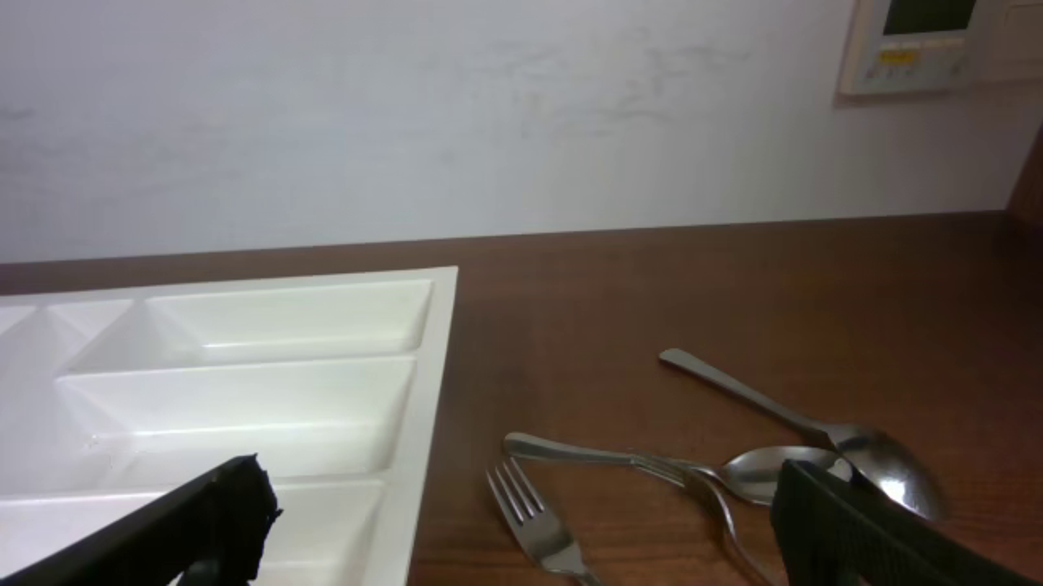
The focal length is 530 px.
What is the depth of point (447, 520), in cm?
28.9
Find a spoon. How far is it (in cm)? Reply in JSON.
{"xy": [877, 456], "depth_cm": 30.9}
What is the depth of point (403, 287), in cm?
43.4
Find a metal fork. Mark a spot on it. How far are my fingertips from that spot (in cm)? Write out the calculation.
Where the fingertips would meet: at (515, 485), depth ~ 9.5 cm
Metal fork: at (548, 544), depth ~ 27.2 cm
Forward = object depth - fingertip depth = 27.2 - 9.5 = 17.7 cm
Right of the fingertips ~ 1.6 cm
Down from the fingertips ~ 9.6 cm
Total distance = sqrt(forward**2 + right**2 + down**2) = sqrt(17.7**2 + 1.6**2 + 9.6**2) = 20.2 cm
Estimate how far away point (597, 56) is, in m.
0.547
